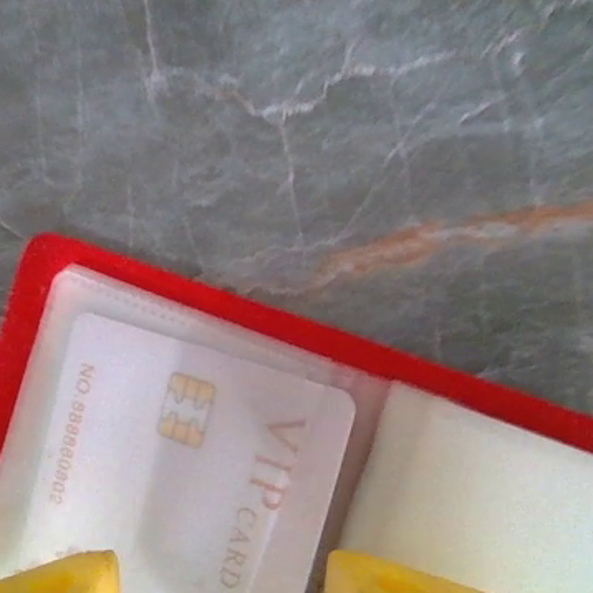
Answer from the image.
> Scanning the photo from its left edge to its right, does the centre come before or after the pale silvery credit card at <183, 477>?
[A] after
[B] before
A
> If the image were cropped to keep only x < width / 2, would the part of the red card holder at <0, 395> be cut out?
[A] yes
[B] no
B
> In a list sorted by decreasing x-coordinate, would an object exactly at the image centre come before or after the pale silvery credit card at <183, 477>?
[A] before
[B] after
A
